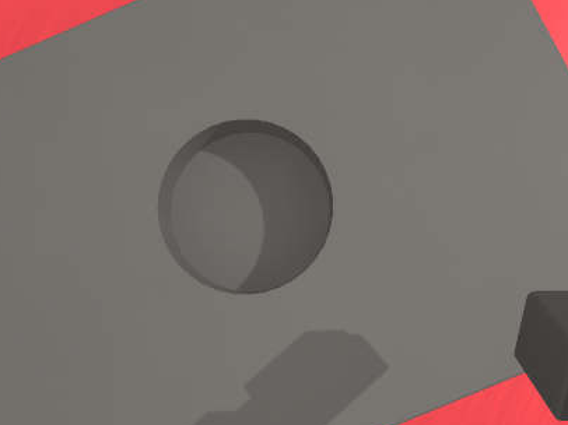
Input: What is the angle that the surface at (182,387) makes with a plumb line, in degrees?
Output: 90
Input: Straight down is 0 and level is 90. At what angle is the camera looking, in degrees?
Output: 5
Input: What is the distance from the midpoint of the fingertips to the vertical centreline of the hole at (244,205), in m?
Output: 0.024
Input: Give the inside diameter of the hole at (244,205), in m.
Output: 0.039
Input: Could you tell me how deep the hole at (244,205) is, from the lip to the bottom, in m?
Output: 0.014
